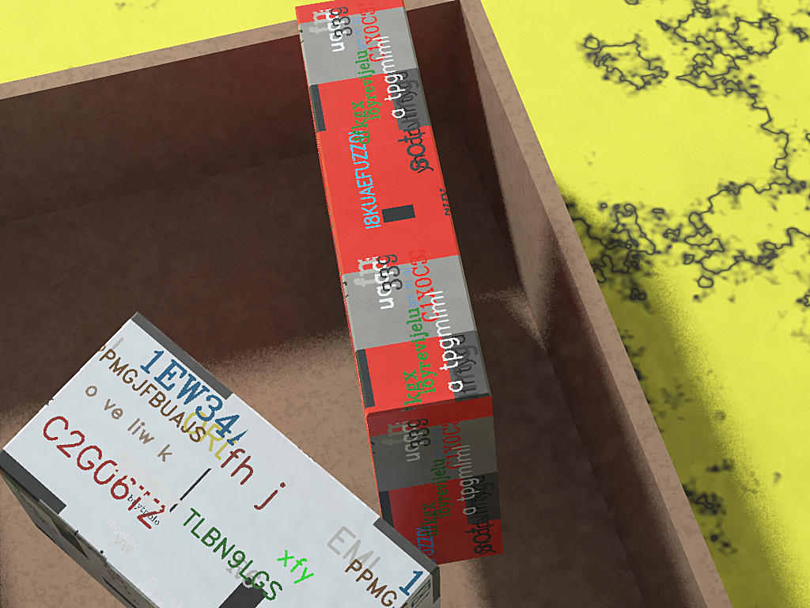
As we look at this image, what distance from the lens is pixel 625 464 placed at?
710 millimetres

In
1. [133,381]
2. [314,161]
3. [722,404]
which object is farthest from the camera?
[314,161]

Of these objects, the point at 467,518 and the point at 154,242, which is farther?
the point at 154,242

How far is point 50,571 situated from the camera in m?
0.738

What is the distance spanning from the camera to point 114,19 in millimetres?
889

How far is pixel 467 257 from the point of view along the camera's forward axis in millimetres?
814

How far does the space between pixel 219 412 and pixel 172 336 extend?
161 mm

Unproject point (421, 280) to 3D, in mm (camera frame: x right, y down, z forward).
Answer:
(5, -7, 643)

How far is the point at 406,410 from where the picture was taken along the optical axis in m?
0.614

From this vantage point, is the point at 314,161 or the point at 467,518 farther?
the point at 314,161

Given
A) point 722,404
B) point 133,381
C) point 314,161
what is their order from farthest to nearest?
point 314,161
point 722,404
point 133,381

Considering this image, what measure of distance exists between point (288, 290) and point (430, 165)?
149 mm

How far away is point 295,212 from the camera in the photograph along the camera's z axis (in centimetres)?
82.7

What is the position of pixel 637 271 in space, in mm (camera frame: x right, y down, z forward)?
(90, -12, 813)

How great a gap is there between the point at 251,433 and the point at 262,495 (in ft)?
0.065

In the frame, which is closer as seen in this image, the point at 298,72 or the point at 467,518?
the point at 467,518

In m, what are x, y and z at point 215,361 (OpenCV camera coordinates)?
(-0.071, 0.022, 0.788)

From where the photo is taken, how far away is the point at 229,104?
0.805 meters

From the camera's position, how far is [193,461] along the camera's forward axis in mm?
632

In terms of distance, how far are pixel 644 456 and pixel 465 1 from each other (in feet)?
0.672

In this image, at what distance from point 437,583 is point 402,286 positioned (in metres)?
0.091

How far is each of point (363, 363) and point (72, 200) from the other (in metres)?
0.239

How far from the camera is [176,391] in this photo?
641mm
